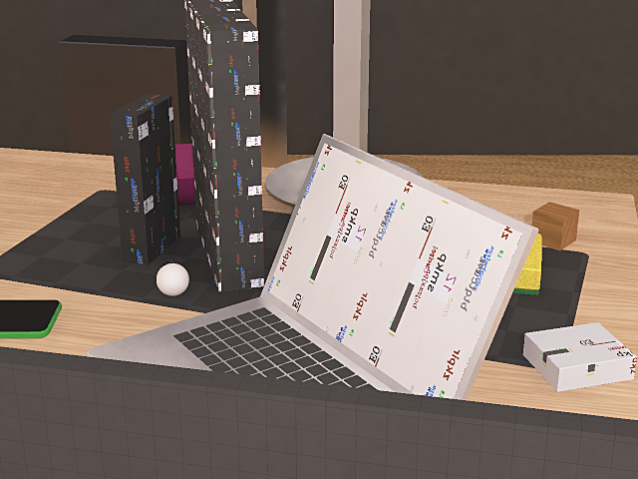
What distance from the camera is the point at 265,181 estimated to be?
1.45m

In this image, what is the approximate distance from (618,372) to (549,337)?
0.245 ft

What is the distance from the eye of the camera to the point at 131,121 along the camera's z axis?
116.7cm

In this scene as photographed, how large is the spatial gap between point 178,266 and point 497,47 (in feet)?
9.46

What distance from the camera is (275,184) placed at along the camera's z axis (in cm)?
144.8

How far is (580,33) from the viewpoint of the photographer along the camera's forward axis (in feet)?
12.41

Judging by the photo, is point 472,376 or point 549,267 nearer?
point 472,376

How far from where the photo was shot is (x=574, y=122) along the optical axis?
12.870 feet

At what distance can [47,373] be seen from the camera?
0.70 m

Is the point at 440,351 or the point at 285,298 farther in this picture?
the point at 285,298

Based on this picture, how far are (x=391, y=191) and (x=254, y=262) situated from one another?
22.5 centimetres

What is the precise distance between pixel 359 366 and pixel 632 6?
312.7 cm

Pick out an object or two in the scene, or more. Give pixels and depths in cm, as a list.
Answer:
- bulb (172, 278): 114.0 cm

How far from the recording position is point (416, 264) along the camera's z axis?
965mm

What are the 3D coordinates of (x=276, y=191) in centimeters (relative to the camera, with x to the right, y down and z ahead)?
(-6.0, -6.8, 142.0)

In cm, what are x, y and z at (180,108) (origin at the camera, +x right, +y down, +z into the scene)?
(-45.6, -43.3, 333.6)

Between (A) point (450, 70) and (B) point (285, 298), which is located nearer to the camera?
(B) point (285, 298)

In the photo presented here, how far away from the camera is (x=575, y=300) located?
1.15 meters
